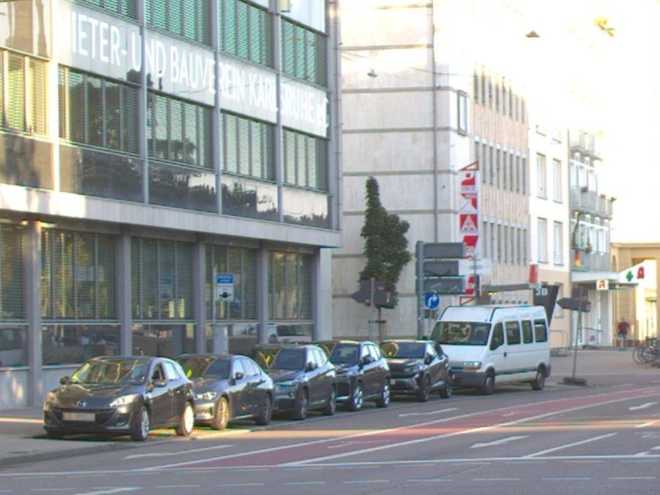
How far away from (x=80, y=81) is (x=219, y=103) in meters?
11.8

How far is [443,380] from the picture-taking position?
2755 inches

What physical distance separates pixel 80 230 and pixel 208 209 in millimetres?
7604

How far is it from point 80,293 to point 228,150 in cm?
1112

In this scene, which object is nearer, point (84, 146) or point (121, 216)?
point (84, 146)

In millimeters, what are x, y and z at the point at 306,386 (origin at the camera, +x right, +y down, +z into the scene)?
(-500, 2946, 58672)

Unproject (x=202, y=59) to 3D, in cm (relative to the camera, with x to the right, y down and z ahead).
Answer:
(-329, -482, 7149)

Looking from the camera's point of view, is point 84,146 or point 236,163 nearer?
point 84,146

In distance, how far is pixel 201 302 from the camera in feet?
241

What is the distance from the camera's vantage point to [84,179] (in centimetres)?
6220

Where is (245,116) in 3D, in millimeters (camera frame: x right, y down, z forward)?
(-2283, -3550, 75382)

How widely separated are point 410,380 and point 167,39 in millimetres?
10371

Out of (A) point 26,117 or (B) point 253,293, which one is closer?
(A) point 26,117

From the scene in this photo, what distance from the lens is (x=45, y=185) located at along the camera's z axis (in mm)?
59144

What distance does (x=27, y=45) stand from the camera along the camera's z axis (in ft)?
195

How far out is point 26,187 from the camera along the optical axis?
191 feet

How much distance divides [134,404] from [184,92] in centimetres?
2331

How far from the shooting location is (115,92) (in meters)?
65.0

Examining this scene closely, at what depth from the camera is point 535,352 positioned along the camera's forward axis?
77077mm

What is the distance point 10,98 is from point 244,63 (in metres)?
17.8

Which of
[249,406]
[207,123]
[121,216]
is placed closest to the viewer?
[249,406]

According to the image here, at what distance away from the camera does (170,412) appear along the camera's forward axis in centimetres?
4850

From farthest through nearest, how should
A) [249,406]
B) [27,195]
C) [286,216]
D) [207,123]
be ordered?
1. [286,216]
2. [207,123]
3. [27,195]
4. [249,406]
